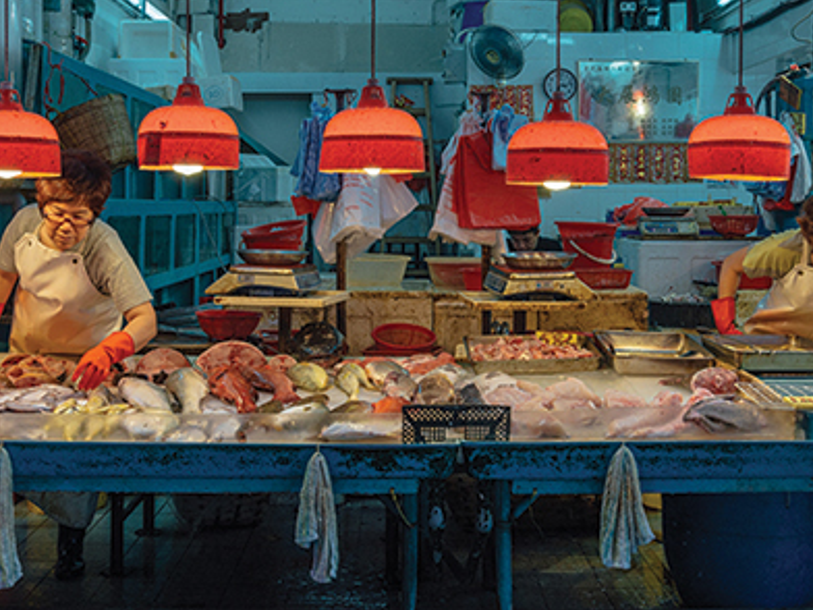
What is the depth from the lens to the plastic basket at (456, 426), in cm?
352.1
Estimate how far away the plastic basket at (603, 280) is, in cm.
650.4
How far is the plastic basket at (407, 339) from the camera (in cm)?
553.5
